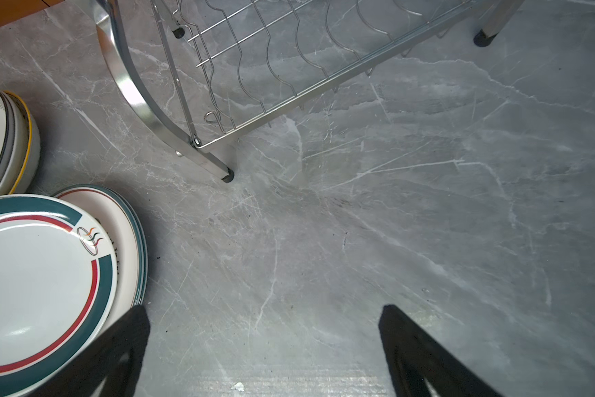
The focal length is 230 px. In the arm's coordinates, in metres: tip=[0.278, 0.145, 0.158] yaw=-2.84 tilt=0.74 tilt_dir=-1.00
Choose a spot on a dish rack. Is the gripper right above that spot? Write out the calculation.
Dish rack: at (365, 32)
Where the gripper would land: (303, 278)
Error right in the picture ≈ 0.083 m
Error up in the picture ≈ 0.266 m
Picture right, in the arm's axes = (cos(yaw), sin(yaw)) = (cos(-2.84), sin(-2.84)) = (-0.955, -0.297)
Picture up, in the arm's axes = (-sin(yaw), cos(yaw)) = (0.297, -0.955)
Move = error right * picture right + error up * picture up = 0.083 * (-0.955, -0.297) + 0.266 * (0.297, -0.955) = (0.000, -0.279) m
Goal = tip + move = (0.278, 0.145) + (0.000, -0.279) = (0.278, -0.134) m
Length of the move = sqrt(0.000^2 + (-0.279)^2) = 0.279 m
Lined up (within 0.02 m)? 0.279 >= 0.02, so no
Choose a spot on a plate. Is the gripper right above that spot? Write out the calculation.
Plate: at (33, 258)
Where the gripper would land: (303, 278)
Error right in the picture ≈ -0.324 m
Error up in the picture ≈ 0.014 m
Picture right, in the arm's axes = (cos(yaw), sin(yaw)) = (cos(-2.84), sin(-2.84)) = (-0.955, -0.297)
Picture up, in the arm's axes = (-sin(yaw), cos(yaw)) = (0.297, -0.955)
Move = error right * picture right + error up * picture up = -0.324 * (-0.955, -0.297) + 0.014 * (0.297, -0.955) = (0.314, 0.083) m
Goal = tip + move = (0.278, 0.145) + (0.314, 0.083) = (0.592, 0.228) m
Length of the move = sqrt(0.314^2 + 0.083^2) = 0.325 m
Lined up (within 0.02 m)? 0.325 >= 0.02, so no
